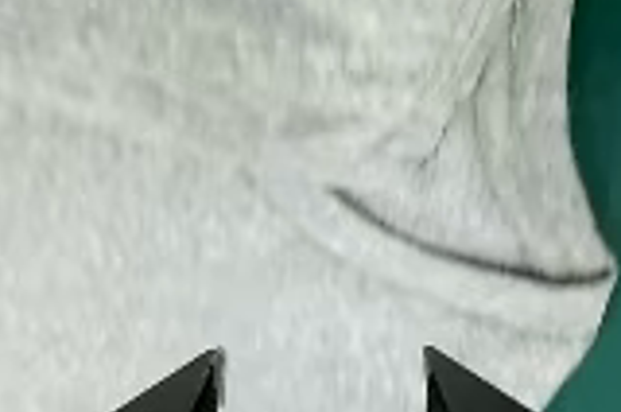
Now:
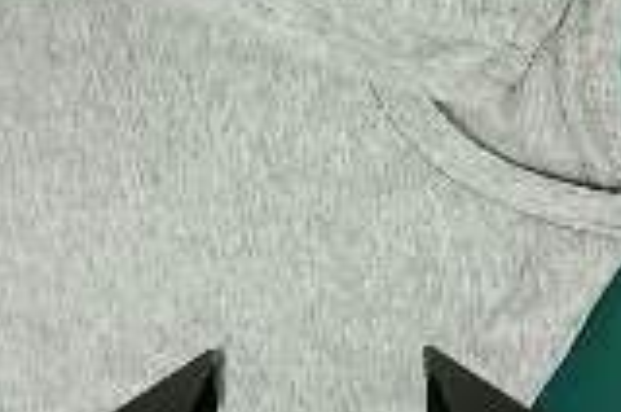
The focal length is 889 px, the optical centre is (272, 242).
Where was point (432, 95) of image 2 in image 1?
[322, 174]
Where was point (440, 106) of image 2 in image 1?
[334, 187]
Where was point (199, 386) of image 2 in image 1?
on the gripper
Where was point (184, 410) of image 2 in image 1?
on the gripper
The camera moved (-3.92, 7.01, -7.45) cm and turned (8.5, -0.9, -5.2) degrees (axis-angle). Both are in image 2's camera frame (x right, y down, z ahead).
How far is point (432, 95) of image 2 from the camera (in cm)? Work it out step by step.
Same point in image 1: (322, 174)
Lens distortion: small
Corrected for the turn = (322, 174) rotated by (-8.5, 0.9, 5.2) degrees = (336, 311)
Disparity in y = 311 - 95 = 216 px
Pixels from centre = 311 - 242 = 69 px
Depth = (focal length · move down - pixels from centre · move ahead) / disparity = (889 · 7.01 - 69 · (-7.45)) / 216 = (6231.89 - (-514.05)) / 216 = 6745.94 / 216 = 31.2 cm
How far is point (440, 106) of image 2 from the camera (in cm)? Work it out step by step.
Same point in image 1: (334, 187)
Lens distortion: small
Corrected for the turn = (334, 187) rotated by (-8.5, 0.9, 5.2) degrees = (347, 326)
Disparity in y = 326 - 106 = 220 px
Pixels from centre = 326 - 242 = 84 px
Depth = (focal length · move down - pixels from centre · move ahead) / disparity = (889 · 7.01 - 84 · (-7.45)) / 220 = (6231.89 - (-625.8)) / 220 = 6857.69 / 220 = 31.2 cm
